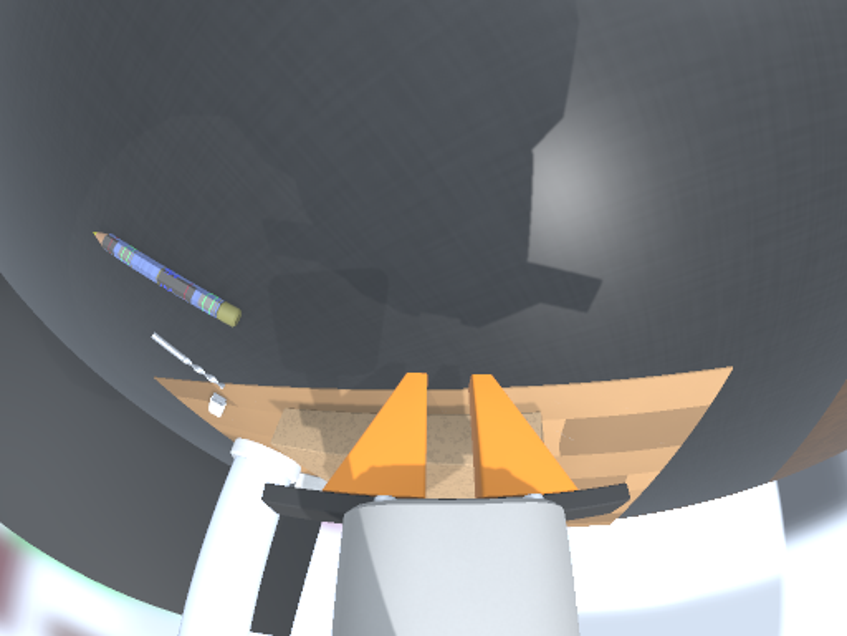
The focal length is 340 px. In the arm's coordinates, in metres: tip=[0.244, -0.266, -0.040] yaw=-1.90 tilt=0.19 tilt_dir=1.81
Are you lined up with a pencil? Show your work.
Pencil: pixel (169, 280)
Spot straight below the gripper: (456, 329)
Offset right in the picture ≈ -0.141 m
Offset up in the picture ≈ 0.010 m
Picture right, in the arm's axes = (cos(yaw), sin(yaw)) = (cos(-1.90), sin(-1.90)) = (-0.323, -0.946)
Picture up, in the arm's axes = (-sin(yaw), cos(yaw)) = (0.946, -0.323)
Move = offset right * picture right + offset up * picture up = -0.141 * (-0.323, -0.946) + 0.010 * (0.946, -0.323) = (0.055, 0.130) m
New position = tip + move = (0.244, -0.266) + (0.055, 0.130) = (0.299, -0.136) m
Length of the move = sqrt(0.055^2 + 0.130^2) = 0.141 m
Lined up (within 0.02 m)? 0.141 >= 0.02, so no
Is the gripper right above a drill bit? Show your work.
Drill bit: pixel (184, 358)
Spot straight below the gripper: (456, 329)
Offset right in the picture ≈ -0.189 m
Offset up in the picture ≈ -0.077 m
Picture right, in the arm's axes = (cos(yaw), sin(yaw)) = (cos(-1.90), sin(-1.90)) = (-0.323, -0.946)
Picture up, in the arm's axes = (-sin(yaw), cos(yaw)) = (0.946, -0.323)
Move = offset right * picture right + offset up * picture up = -0.189 * (-0.323, -0.946) + (-0.077) * (0.946, -0.323) = (-0.012, 0.204) m
New position = tip + move = (0.244, -0.266) + (-0.012, 0.204) = (0.232, -0.062) m
Length of the move = sqrt((-0.012)^2 + 0.204^2) = 0.204 m
Lined up (within 0.02 m)? 0.204 >= 0.02, so no
